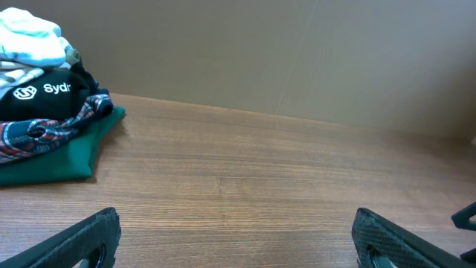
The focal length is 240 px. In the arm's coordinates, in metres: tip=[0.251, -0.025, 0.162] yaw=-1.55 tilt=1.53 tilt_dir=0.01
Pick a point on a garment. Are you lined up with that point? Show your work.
Garment: at (67, 164)
Spot straight below the gripper: below the picture
Error right in the picture ≈ -0.190 m
Error up in the picture ≈ 0.184 m
Picture right, in the arm's axes = (cos(yaw), sin(yaw)) = (cos(-1.55), sin(-1.55)) = (0.021, -1.000)
Picture up, in the arm's axes = (-sin(yaw), cos(yaw)) = (1.000, 0.021)
Move = error right · picture right + error up · picture up = -0.190 · (0.021, -1.000) + 0.184 · (1.000, 0.021) = (0.180, 0.194) m
Goal = tip + move = (0.251, -0.025) + (0.180, 0.194) = (0.431, 0.169) m
Length of the move = √(0.180² + 0.194²) = 0.265 m
Lined up (within 0.02 m)? 0.265 ≥ 0.02, so no
